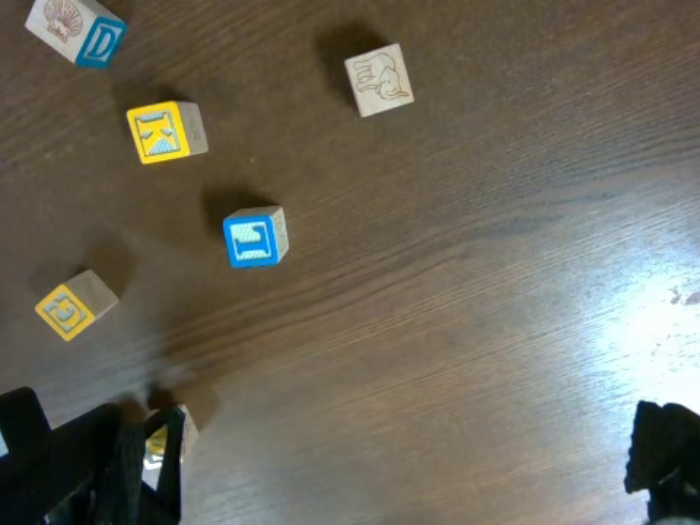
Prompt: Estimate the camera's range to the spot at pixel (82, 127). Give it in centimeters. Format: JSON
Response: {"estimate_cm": 30.1}

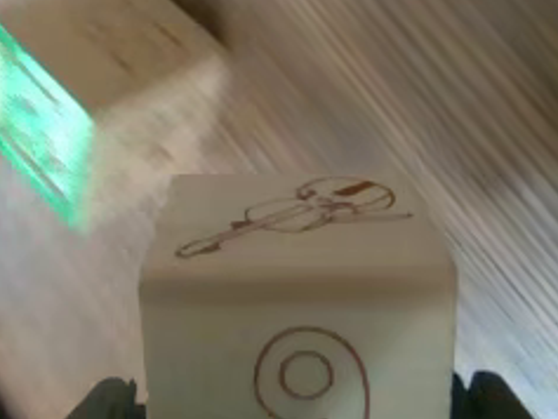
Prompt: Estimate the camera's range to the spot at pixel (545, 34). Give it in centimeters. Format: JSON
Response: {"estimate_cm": 9.4}

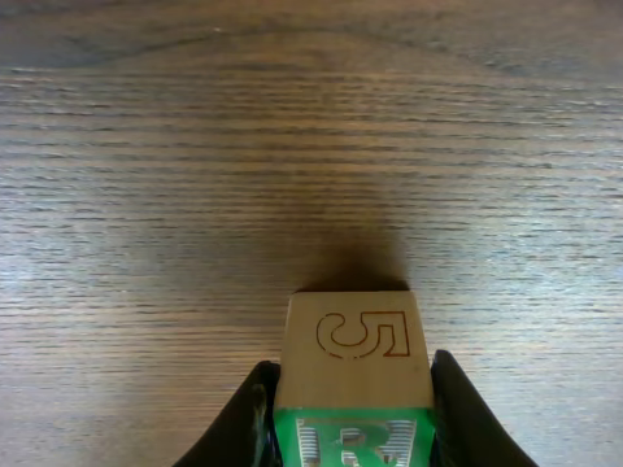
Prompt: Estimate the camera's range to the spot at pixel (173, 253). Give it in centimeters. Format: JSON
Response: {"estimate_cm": 9.6}

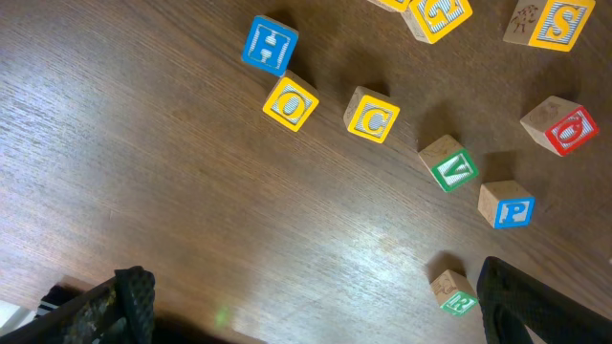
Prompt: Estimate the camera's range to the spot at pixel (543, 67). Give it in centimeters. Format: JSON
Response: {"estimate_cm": 23.8}

